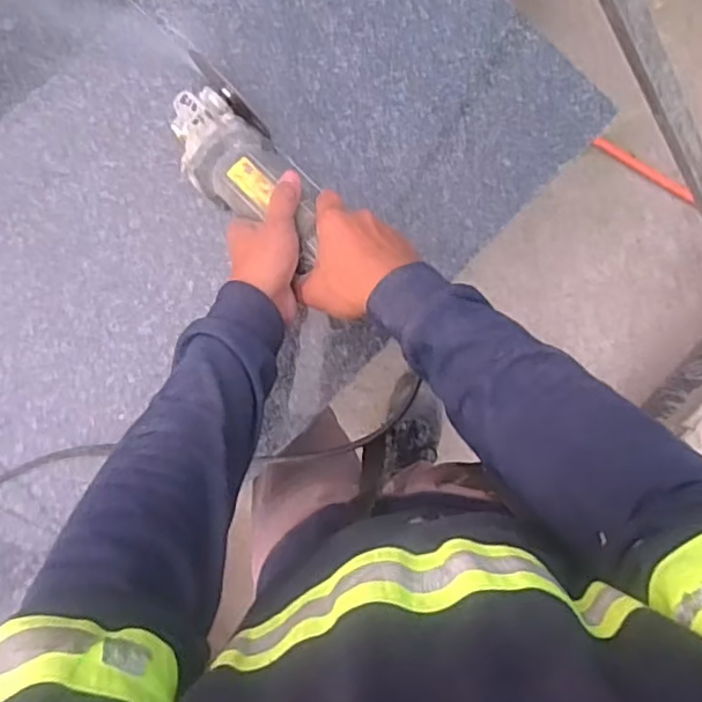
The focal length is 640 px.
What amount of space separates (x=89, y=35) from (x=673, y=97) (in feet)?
2.50

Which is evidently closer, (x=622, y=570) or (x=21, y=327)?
(x=622, y=570)

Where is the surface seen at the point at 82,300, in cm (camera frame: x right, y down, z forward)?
(-26.4, -5.5, 63.2)

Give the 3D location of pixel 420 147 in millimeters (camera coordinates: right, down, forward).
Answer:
(71, -210, 633)

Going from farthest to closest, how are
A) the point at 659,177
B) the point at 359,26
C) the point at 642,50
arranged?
the point at 659,177
the point at 642,50
the point at 359,26

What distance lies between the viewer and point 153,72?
62.3 cm

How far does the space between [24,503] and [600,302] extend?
3.850ft

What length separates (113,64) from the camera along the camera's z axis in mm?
623

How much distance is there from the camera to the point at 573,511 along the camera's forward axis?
15.13 inches

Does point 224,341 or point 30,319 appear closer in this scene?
point 224,341

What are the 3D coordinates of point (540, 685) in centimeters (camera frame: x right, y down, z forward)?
(7.1, 12.3, 26.2)

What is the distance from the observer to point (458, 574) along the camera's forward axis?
333mm

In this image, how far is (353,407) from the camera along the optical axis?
138.1cm

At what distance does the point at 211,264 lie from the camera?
0.63 m

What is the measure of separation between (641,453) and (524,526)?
86mm

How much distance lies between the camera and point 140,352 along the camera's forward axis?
0.64 meters

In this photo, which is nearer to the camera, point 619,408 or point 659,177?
point 619,408

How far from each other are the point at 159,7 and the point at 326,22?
173 mm

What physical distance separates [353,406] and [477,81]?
85.1 centimetres

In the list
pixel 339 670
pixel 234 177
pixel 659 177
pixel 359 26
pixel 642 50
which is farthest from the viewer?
pixel 659 177

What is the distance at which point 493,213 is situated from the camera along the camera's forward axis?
25.17 inches

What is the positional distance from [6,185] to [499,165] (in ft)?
1.63

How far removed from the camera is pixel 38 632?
304 millimetres
